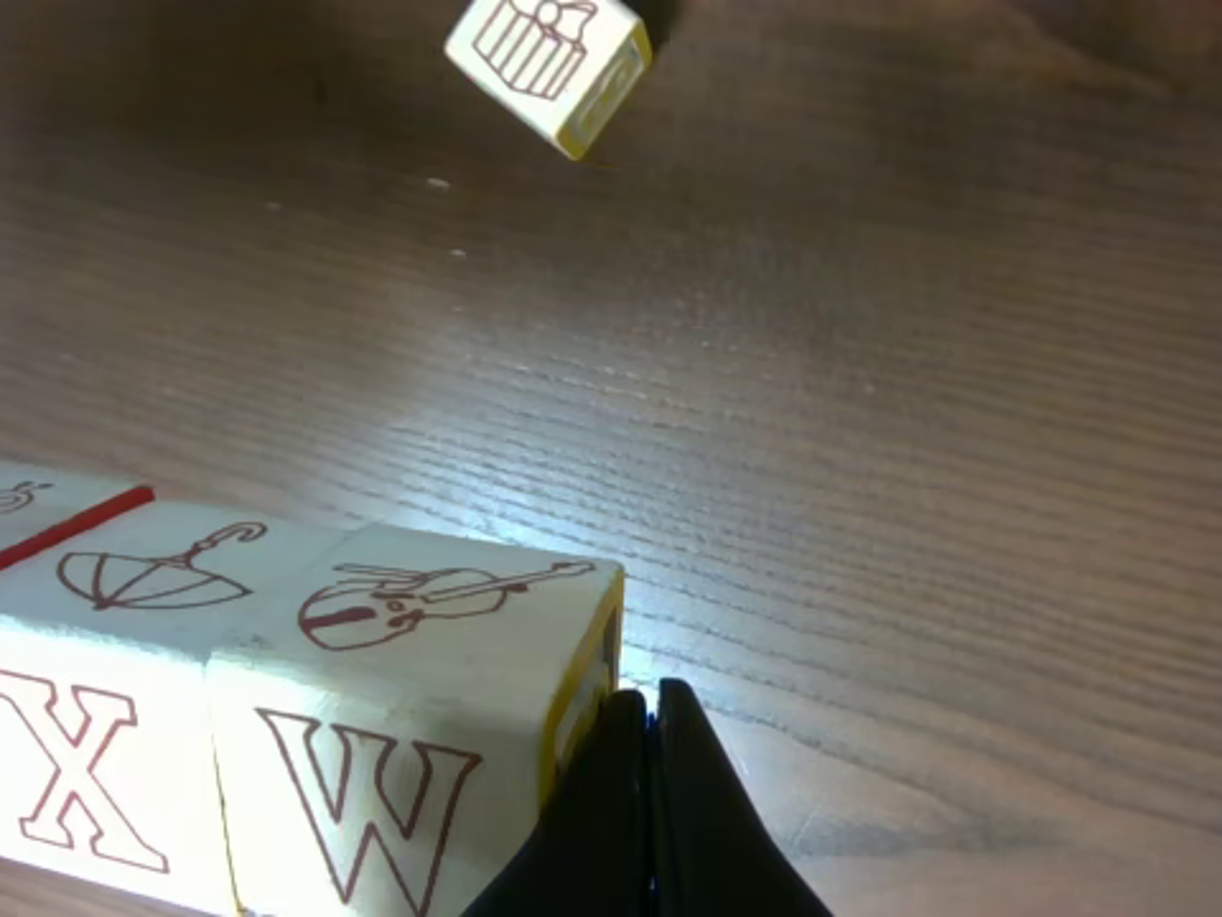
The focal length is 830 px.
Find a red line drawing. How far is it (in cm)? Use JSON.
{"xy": [360, 612], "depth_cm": 8.9}
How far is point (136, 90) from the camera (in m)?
0.212
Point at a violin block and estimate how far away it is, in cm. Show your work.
Pixel: (411, 689)
Edge pixels: (213, 716), (587, 726)
Apparent size = sqrt((587 - 213)^2 + (726 - 716)^2) = 374 px
Actual size ≈ 3.7 cm
Distance from the camera = focal length * actual size / apparent size = 830 * 3.7 / 374 = 8.2 cm
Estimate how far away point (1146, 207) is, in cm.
18.6
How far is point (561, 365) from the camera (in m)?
0.209
